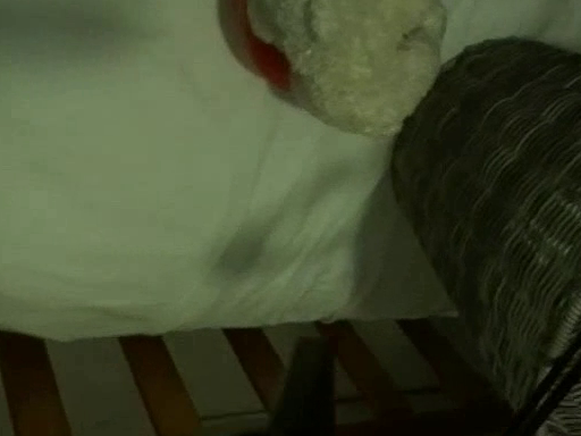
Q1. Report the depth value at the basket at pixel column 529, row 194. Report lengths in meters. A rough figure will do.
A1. 0.51m

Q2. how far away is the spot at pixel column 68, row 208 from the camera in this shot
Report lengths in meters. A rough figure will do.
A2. 0.63m

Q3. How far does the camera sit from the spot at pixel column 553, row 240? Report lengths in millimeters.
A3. 478mm

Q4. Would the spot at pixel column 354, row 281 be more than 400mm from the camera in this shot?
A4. Yep

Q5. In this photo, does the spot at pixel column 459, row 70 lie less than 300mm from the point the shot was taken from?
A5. Nope

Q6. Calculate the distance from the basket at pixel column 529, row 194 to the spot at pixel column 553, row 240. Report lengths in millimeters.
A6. 45mm

